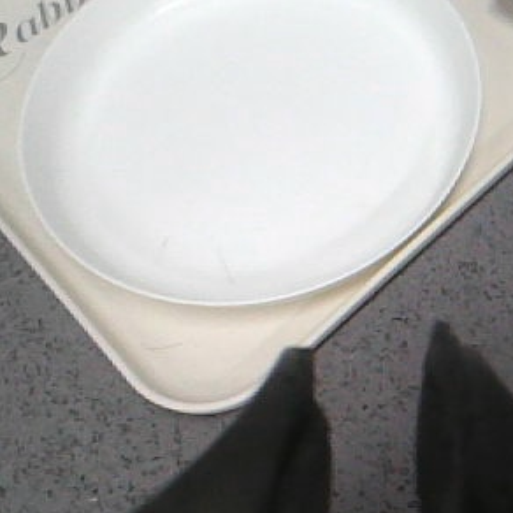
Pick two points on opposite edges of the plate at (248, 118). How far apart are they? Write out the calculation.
Actual span ≈ 18.3 cm
Opposite edges: (20, 147), (481, 89)
Span in pixels = √((481 − 20)² + (147 − 89)²) = 465 px
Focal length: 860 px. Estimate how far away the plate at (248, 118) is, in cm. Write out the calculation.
Depth = focal length × actual span / span in pixels = 860 × 18.3 / 465 = 33.8 cm
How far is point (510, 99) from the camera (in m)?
0.354
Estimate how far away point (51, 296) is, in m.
0.329
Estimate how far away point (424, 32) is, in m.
0.364
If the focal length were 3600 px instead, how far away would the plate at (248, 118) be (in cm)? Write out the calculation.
Depth = focal length × actual span / span in pixels = 3600 × 18.3 / 465 = 141.7 cm
